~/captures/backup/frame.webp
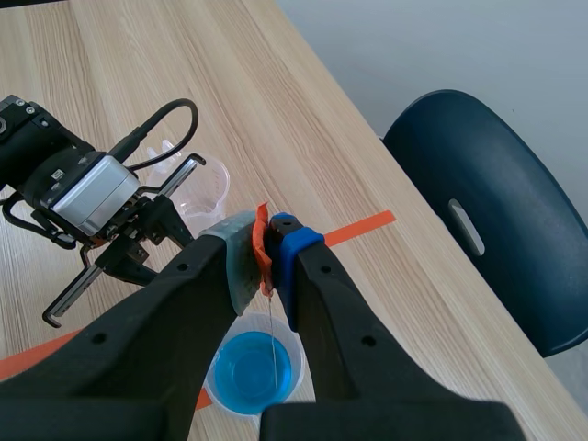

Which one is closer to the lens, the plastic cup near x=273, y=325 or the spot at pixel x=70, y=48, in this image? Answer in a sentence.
Between the plastic cup near x=273, y=325 and the spot at pixel x=70, y=48, the one closer to the camera is the plastic cup near x=273, y=325.

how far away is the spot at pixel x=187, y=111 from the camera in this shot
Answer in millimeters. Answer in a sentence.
The camera sees the spot at pixel x=187, y=111 at a depth of 589 mm.

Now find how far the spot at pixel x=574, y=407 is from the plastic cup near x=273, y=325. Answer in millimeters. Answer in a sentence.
A string stretched from the plastic cup near x=273, y=325 to the spot at pixel x=574, y=407 would measure 374 mm.

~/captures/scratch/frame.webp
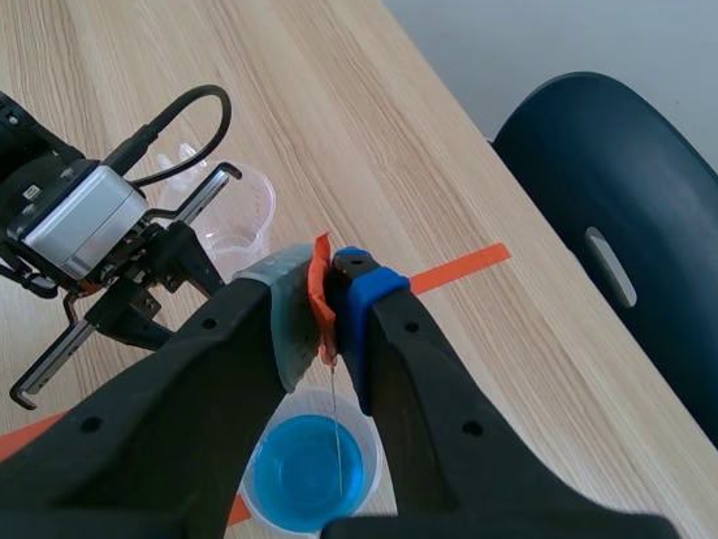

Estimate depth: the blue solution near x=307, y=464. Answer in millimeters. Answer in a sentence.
The distance from the camera to the blue solution near x=307, y=464 is 389 mm.

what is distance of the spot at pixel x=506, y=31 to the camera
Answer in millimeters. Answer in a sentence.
The estimated depth of the spot at pixel x=506, y=31 from the camera is 987 mm.

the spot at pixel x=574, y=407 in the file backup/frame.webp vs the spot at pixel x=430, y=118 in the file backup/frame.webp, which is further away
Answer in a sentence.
When the spot at pixel x=574, y=407 in the file backup/frame.webp and the spot at pixel x=430, y=118 in the file backup/frame.webp are compared by camera distance, the farther is the spot at pixel x=430, y=118 in the file backup/frame.webp.

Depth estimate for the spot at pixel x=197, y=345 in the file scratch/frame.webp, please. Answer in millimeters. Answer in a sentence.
The estimated depth of the spot at pixel x=197, y=345 in the file scratch/frame.webp from the camera is 82 mm.

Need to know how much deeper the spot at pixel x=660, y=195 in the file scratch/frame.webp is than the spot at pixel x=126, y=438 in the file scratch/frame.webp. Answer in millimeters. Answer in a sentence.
The depth of the spot at pixel x=660, y=195 in the file scratch/frame.webp exceeds that of the spot at pixel x=126, y=438 in the file scratch/frame.webp by 461 mm.

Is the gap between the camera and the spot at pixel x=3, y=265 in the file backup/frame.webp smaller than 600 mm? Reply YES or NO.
YES

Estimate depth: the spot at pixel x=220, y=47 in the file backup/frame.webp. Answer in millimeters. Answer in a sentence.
Measured from the camera, the spot at pixel x=220, y=47 in the file backup/frame.webp is 677 mm away.

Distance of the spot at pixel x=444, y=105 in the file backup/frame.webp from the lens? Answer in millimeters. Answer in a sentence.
Along the camera's viewing axis, the spot at pixel x=444, y=105 in the file backup/frame.webp is 594 mm out.

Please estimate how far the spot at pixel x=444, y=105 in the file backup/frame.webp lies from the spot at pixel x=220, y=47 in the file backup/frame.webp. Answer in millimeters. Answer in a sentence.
Taking depth into account, the spot at pixel x=444, y=105 in the file backup/frame.webp and the spot at pixel x=220, y=47 in the file backup/frame.webp are 421 mm apart.

